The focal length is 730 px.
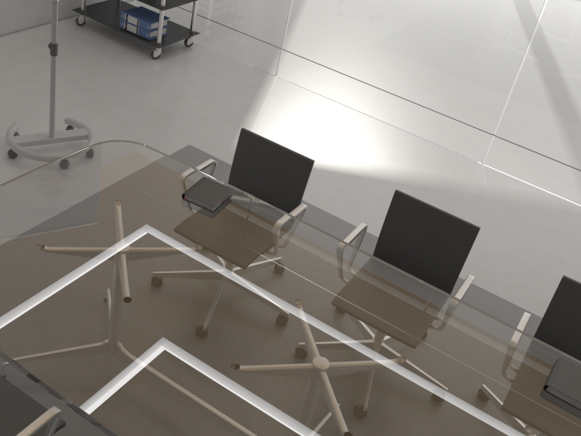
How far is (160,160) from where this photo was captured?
3.41m

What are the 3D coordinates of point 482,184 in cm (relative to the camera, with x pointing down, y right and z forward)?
(-24, 139, 536)

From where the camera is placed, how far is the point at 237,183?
3.76 metres

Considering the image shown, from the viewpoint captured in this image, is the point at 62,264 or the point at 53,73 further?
the point at 53,73

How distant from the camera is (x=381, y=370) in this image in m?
2.58

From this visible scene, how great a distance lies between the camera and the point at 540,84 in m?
5.16

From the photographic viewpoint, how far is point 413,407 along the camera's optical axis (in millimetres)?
2464

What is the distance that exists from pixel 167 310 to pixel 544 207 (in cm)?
351

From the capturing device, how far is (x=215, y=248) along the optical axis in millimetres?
2947

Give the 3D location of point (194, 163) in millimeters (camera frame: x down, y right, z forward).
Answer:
(-361, -638, 4824)

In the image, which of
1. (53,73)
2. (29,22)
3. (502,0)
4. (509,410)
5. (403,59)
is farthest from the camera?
(29,22)

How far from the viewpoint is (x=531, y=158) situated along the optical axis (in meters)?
5.42

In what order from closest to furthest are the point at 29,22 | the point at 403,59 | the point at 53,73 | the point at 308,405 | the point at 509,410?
the point at 308,405, the point at 509,410, the point at 53,73, the point at 403,59, the point at 29,22

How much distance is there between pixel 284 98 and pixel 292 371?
374cm

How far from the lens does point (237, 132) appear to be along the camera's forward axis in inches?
208

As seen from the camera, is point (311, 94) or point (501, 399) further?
point (311, 94)

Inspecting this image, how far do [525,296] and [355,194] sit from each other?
1.26m

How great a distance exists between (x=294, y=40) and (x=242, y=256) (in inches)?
137

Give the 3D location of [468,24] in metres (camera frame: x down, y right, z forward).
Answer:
(-1.38, 1.27, 5.23)

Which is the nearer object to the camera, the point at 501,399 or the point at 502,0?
the point at 501,399

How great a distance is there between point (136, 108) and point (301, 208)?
2.31 metres

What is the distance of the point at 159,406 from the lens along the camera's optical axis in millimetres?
2254

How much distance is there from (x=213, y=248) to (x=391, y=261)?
102 centimetres
